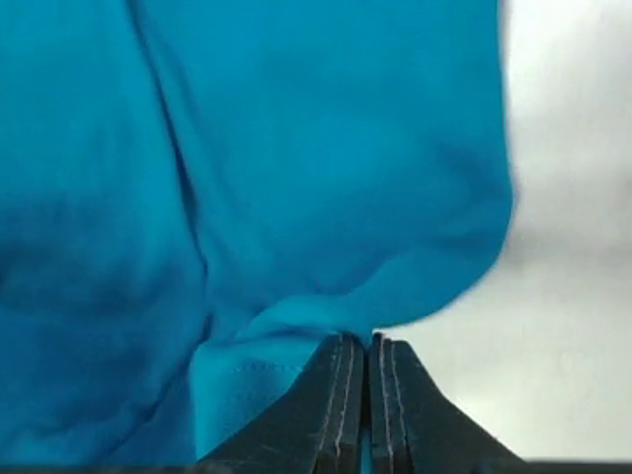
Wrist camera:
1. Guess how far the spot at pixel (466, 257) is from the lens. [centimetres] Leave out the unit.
21.2
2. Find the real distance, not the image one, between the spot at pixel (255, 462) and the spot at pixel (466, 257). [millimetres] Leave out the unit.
145
